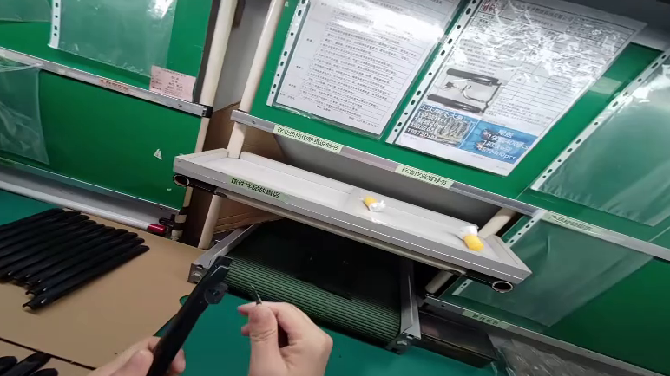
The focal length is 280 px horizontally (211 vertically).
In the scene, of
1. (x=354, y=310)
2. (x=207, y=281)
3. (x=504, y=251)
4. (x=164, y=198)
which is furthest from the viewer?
(x=164, y=198)

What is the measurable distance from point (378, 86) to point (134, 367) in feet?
1.763

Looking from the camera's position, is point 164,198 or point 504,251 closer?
point 504,251

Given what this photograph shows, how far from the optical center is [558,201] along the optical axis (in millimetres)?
523

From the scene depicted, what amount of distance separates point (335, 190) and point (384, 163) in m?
0.118

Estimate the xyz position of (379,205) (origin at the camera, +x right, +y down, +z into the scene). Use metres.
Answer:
(0.084, 0.044, 0.528)

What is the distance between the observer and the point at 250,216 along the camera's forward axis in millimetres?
715

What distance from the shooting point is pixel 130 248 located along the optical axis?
0.643 metres

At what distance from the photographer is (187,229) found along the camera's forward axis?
761mm

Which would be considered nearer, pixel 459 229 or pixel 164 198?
pixel 459 229

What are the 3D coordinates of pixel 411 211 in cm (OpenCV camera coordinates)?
(15.8, 6.7, 57.5)

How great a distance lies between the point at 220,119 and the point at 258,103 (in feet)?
0.509

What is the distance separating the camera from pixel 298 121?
0.527 meters

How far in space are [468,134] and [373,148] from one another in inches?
6.35

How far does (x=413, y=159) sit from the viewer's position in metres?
0.538

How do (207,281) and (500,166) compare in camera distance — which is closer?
(207,281)

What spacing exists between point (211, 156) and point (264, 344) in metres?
0.466

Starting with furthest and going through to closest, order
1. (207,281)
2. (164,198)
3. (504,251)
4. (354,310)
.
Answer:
(164,198)
(354,310)
(504,251)
(207,281)

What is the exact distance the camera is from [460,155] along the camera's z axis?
0.506m

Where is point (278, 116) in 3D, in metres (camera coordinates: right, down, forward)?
(-0.108, -0.178, 0.530)

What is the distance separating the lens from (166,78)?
0.554 m

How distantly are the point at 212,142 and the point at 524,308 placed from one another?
34.40 inches

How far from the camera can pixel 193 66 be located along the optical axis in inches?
21.36
